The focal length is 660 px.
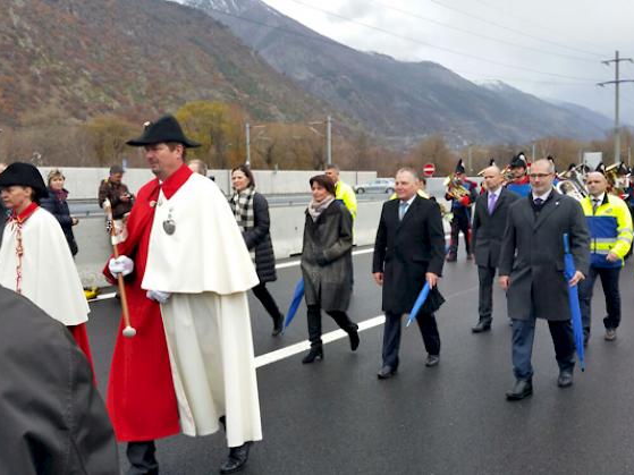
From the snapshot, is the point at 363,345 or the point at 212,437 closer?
the point at 212,437

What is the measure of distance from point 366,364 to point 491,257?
8.83 feet

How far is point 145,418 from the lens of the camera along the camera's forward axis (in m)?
3.91

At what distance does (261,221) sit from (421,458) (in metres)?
3.36

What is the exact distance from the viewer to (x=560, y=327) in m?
5.73

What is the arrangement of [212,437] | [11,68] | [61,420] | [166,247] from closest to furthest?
1. [61,420]
2. [166,247]
3. [212,437]
4. [11,68]

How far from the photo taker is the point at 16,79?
7263 cm

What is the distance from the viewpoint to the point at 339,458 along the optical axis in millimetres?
4275

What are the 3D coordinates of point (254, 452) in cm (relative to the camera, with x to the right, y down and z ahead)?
(-42, 144, 441)

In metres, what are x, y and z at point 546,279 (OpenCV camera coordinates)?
(1.96, 0.36, 5.66)

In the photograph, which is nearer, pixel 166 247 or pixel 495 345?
pixel 166 247

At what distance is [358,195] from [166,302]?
121 feet

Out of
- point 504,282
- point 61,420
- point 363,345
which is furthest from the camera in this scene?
point 363,345

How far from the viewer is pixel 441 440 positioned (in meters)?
4.58

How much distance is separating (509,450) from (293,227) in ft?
34.0

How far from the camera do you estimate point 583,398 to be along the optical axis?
5463 millimetres

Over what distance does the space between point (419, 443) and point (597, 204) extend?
4319mm

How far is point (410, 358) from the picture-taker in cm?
663

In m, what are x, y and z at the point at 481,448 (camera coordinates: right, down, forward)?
(1.11, 1.42, 4.44)

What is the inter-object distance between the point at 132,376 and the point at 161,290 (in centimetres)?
56

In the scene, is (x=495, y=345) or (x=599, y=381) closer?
(x=599, y=381)

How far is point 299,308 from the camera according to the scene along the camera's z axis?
9.05 m

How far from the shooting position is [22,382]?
1116mm
